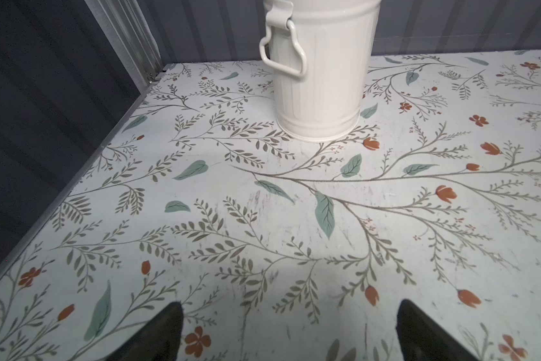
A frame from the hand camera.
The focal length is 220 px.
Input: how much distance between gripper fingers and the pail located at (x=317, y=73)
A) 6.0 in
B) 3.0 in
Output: A
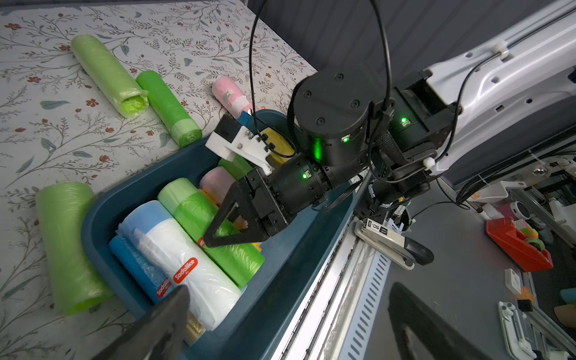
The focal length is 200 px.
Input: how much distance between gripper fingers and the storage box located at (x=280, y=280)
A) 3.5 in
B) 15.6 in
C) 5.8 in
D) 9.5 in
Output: D
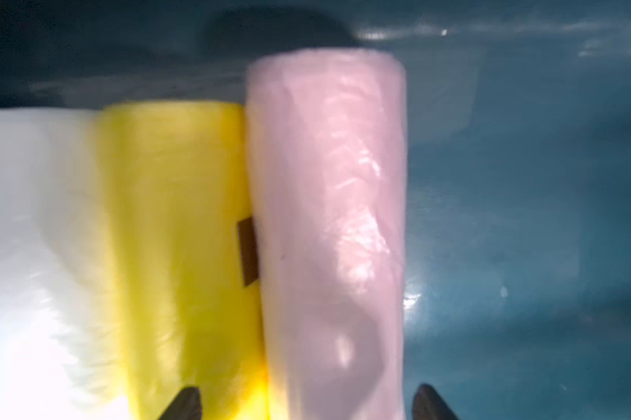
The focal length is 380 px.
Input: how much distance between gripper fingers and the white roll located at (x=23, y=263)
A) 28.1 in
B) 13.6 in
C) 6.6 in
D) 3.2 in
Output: D
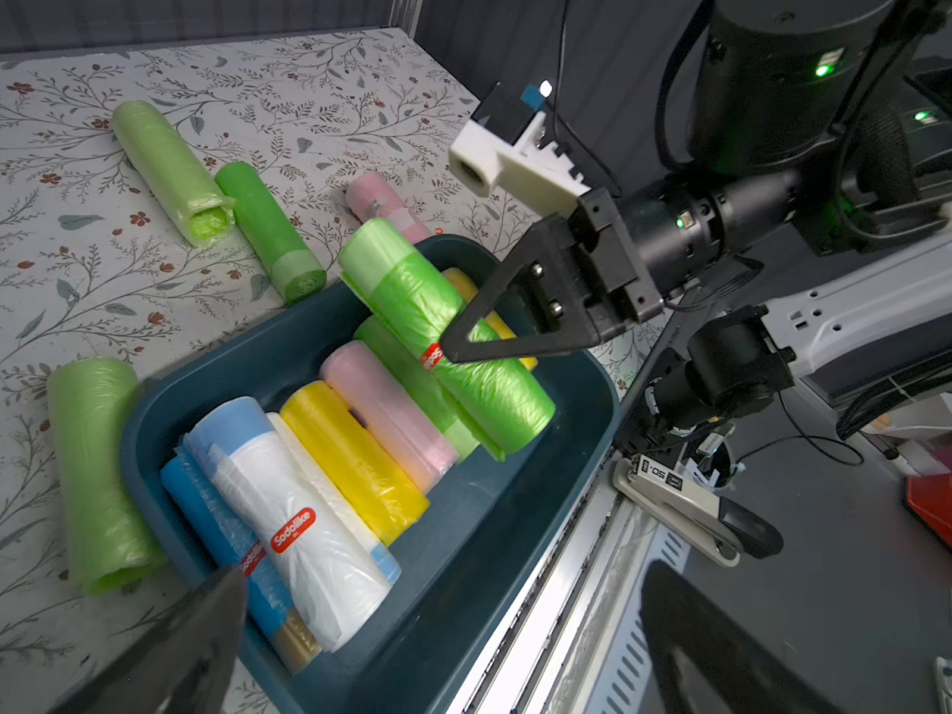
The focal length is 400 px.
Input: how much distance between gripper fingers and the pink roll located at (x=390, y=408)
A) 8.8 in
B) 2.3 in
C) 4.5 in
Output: A
